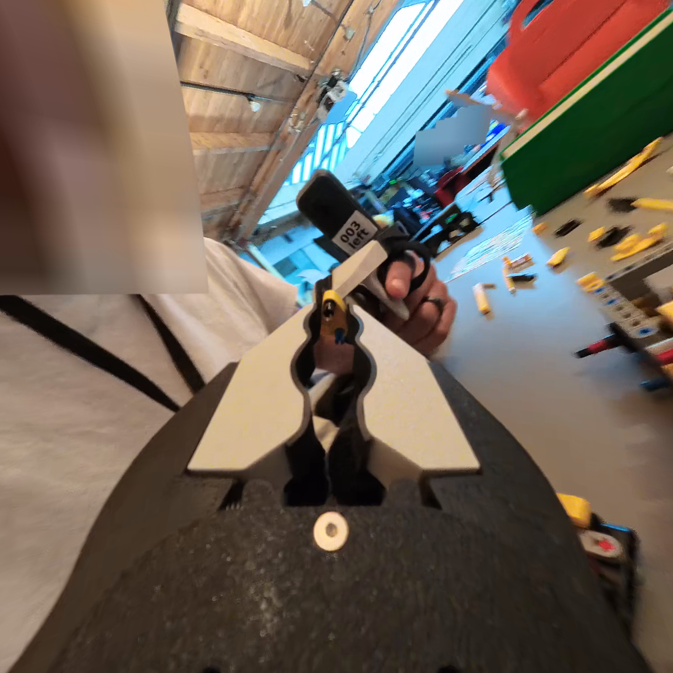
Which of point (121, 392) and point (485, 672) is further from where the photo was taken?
point (121, 392)

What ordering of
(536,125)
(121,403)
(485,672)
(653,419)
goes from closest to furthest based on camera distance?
(485,672), (653,419), (121,403), (536,125)

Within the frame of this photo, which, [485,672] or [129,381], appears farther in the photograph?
[129,381]

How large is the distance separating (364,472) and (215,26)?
4.109 m

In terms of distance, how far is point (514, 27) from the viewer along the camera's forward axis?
70.4 cm

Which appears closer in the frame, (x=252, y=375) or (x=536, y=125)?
(x=252, y=375)

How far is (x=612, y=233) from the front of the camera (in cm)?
25.8

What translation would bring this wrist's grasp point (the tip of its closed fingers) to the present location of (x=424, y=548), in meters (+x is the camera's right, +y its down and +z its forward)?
(0.016, 0.051, -0.105)

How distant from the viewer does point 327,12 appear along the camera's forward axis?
3.618 metres

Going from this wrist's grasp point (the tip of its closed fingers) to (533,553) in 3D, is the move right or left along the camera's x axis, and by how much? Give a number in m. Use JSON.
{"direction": "right", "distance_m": 0.036}

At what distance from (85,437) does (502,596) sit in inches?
11.42

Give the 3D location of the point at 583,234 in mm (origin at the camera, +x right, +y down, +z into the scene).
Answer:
(266, -110, 305)

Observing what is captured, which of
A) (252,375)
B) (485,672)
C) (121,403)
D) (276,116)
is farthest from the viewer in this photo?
(276,116)

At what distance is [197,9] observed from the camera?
2.577m

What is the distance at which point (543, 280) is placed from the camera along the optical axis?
290 millimetres

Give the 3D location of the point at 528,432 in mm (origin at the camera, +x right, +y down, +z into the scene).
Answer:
(117, 58, 172)

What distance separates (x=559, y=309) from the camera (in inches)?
9.39

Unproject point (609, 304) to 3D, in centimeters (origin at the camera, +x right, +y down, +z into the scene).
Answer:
(14.2, -1.7, 14.7)

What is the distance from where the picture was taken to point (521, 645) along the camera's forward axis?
3.8cm

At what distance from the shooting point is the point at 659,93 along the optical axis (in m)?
0.322

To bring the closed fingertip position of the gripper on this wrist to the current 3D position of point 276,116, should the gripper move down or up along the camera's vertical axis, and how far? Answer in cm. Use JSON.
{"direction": "up", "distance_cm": 348.3}

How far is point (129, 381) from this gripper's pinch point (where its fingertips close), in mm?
225

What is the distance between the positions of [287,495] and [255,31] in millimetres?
4721

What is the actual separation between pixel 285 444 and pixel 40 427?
25.3cm

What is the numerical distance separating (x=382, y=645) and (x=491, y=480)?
0.037 meters

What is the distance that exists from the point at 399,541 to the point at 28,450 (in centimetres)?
27.7

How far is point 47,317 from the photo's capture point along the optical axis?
0.748 ft
